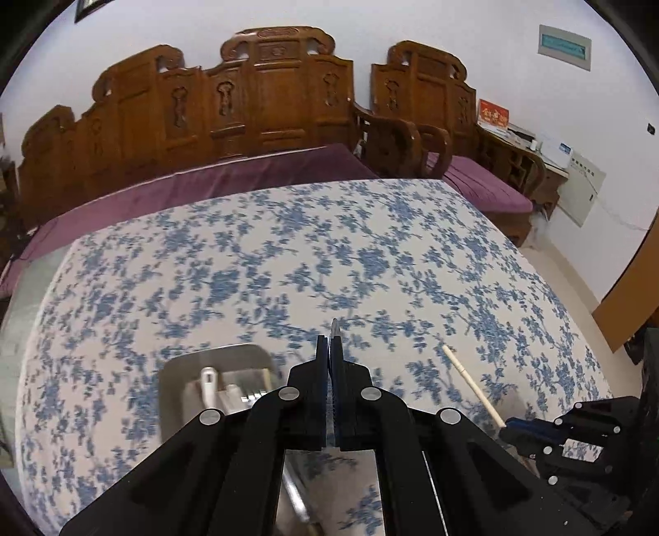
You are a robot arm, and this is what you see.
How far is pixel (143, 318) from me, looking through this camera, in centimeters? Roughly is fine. 30
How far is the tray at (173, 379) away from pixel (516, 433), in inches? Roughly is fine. 13
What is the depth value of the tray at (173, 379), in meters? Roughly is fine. 0.21
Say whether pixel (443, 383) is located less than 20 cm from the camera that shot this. No
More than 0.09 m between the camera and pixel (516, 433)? Yes
